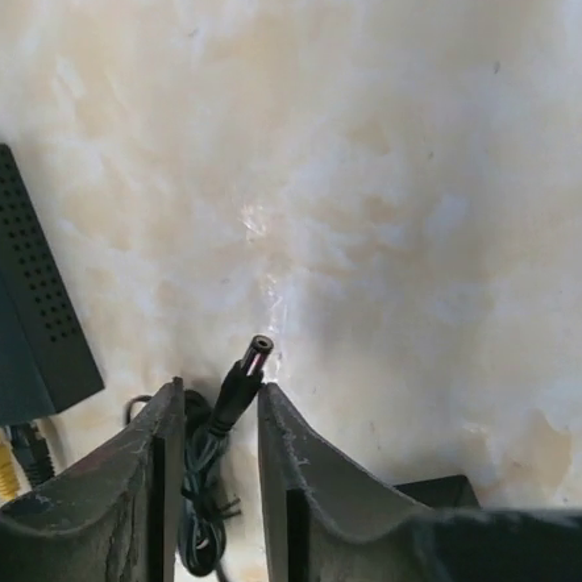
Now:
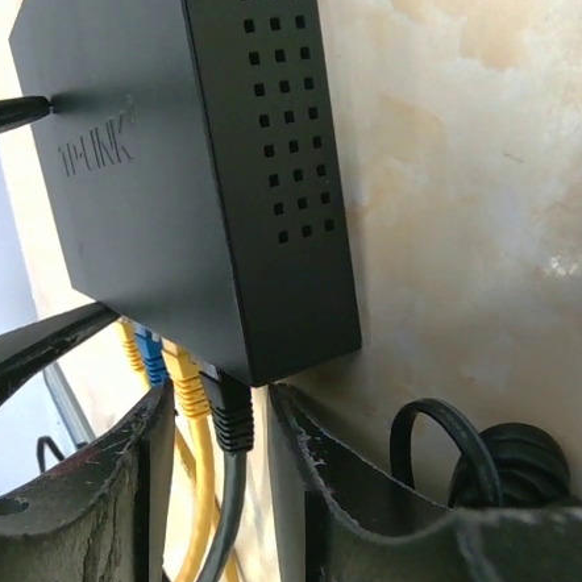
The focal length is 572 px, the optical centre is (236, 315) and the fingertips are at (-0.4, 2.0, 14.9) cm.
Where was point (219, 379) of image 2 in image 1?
[27, 443]
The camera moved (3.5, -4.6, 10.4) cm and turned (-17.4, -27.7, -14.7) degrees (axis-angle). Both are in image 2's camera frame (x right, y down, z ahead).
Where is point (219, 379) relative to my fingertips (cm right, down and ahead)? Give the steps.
Same point in image 1: (27, 443)
Lens distortion: small
Without the rotation = (27, 443) rotated by (17.4, 27.7, 14.7) degrees = (311, 245)
Shift in y = 245 - 379 = -134 px
Pixels from centre = 245 - 315 = -70 px
Depth = (focal length * move down - pixels from centre * move ahead) / shift = (572 * (-4.6) - (-70) * 10.4) / (-134) = (-2631.2 - (-728)) / (-134) = -1903.2 / (-134) = 14.2 cm
Right of the camera = (x - centre x) * depth / focal length = (219 - 236) * 14.2 / 572 = -0.4 cm
Down from the camera = (y - centre y) * depth / focal length = (379 - 315) * 14.2 / 572 = 1.6 cm
Offset = (right, down, depth) - fingertips = (-0.4, 1.6, 14.2) - (-0.4, 2.0, 14.9) = (0.0, -0.4, -0.7) cm
Between the fingers? yes
